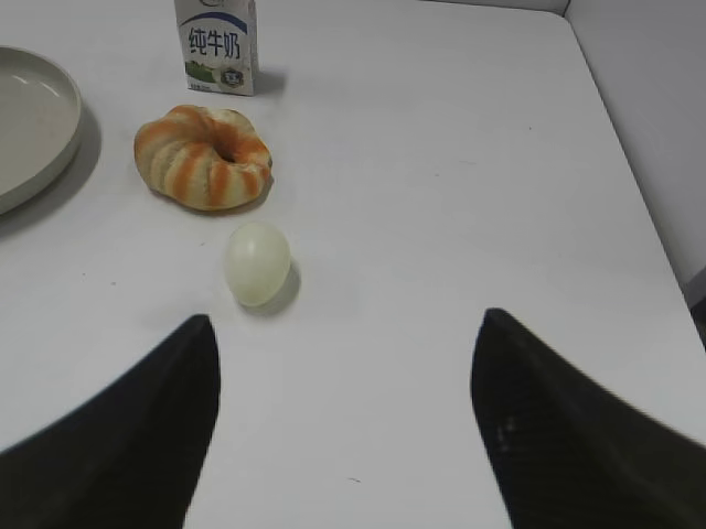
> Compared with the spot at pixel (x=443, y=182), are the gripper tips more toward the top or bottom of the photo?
bottom
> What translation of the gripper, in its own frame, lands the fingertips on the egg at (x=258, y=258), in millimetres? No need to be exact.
left by 56 millimetres, down by 80 millimetres, forward by 218 millimetres
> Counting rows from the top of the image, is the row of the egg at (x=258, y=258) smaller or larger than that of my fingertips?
smaller
